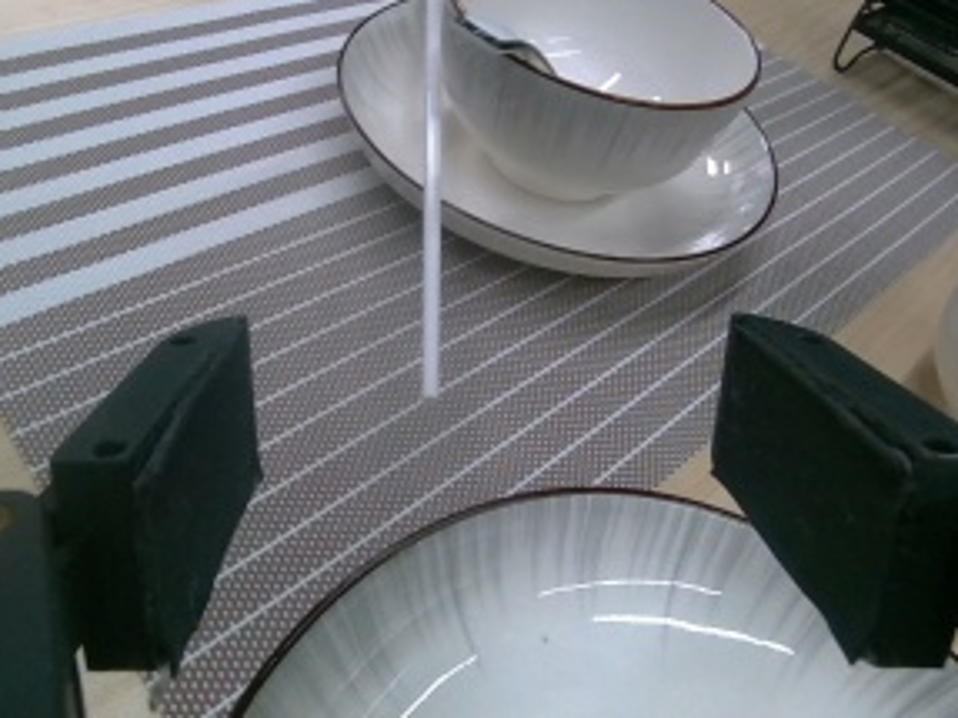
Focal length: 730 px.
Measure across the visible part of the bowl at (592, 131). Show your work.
Actual size ≈ 11.0 cm
Edge pixels: (445, 71), (759, 71)
Size in pixels = 759 − 445 = 314 px
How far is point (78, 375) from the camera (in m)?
0.207
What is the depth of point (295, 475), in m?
0.199
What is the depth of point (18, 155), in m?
0.260
